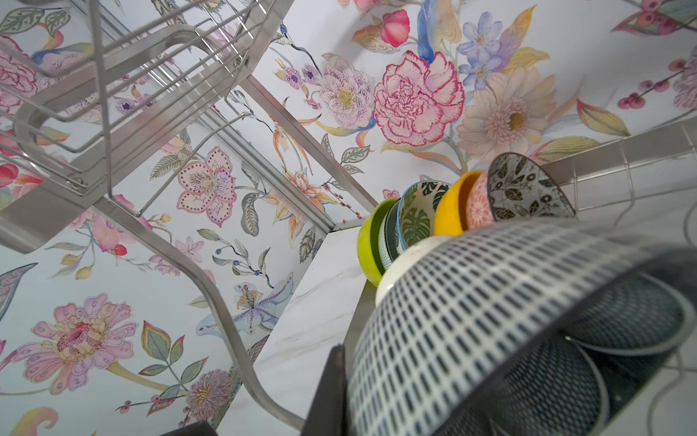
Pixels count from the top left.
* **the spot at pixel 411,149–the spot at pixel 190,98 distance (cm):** 33.3
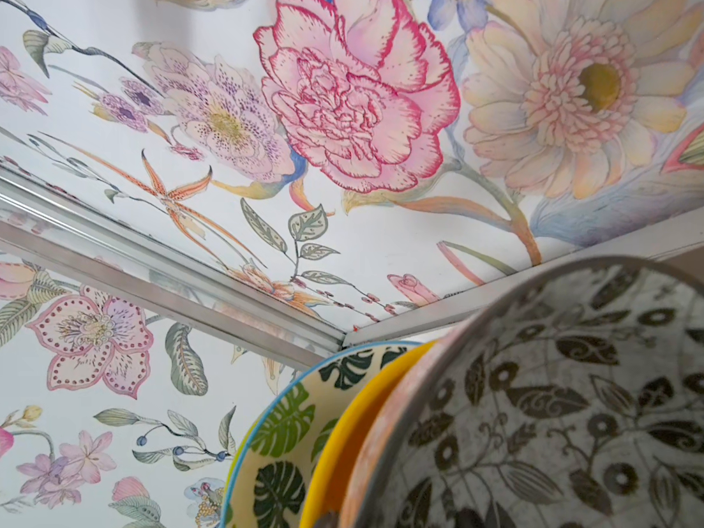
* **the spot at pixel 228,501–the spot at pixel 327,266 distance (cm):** 36.1
